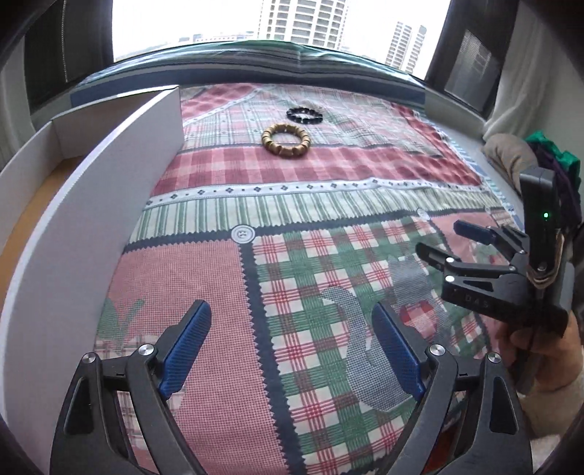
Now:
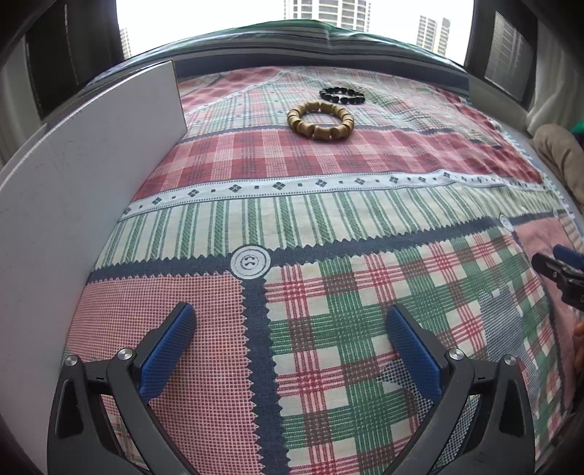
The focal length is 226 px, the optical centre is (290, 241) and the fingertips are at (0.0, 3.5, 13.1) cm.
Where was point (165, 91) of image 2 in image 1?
[173, 113]
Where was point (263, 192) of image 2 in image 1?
[247, 193]
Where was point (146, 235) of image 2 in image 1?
[171, 218]
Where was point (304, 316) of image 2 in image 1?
[275, 262]
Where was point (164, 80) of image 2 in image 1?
[173, 105]
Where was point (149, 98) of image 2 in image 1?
[163, 120]
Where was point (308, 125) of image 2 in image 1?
[276, 145]
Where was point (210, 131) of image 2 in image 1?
[203, 145]
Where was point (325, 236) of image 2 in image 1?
[286, 220]
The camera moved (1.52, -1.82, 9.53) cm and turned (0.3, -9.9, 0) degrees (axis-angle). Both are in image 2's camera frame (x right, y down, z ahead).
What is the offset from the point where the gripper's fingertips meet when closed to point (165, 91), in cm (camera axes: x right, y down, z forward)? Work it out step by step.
Match in image 1: (173, 113)
Lens distortion: too large to triangulate
Estimated depth ≈ 16.9 cm
Right of the camera ≈ -13.0 cm
Down from the camera ≈ -15.6 cm
From the fingertips = (right, down, depth) - fingertips = (-13.0, -15.6, 16.9) - (0.0, 3.5, 13.1) = (-13.0, -19.1, 3.8) cm
Would closing now pinch that exact spot? no
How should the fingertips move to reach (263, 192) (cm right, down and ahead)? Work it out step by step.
Match in image 1: (247, 193)
Lens distortion: too large to triangulate
Estimated depth ≈ 16.2 cm
Right of the camera = (x - centre x) × depth / focal length = (263 - 290) × 16.2 / 226 = -1.9 cm
Down from the camera = (y - centre y) × depth / focal length = (192 - 241) × 16.2 / 226 = -3.5 cm
From the fingertips = (right, down, depth) - fingertips = (-1.9, -3.5, 16.2) - (0.0, 3.5, 13.1) = (-1.9, -7.0, 3.1) cm
Would closing now pinch that exact spot? no
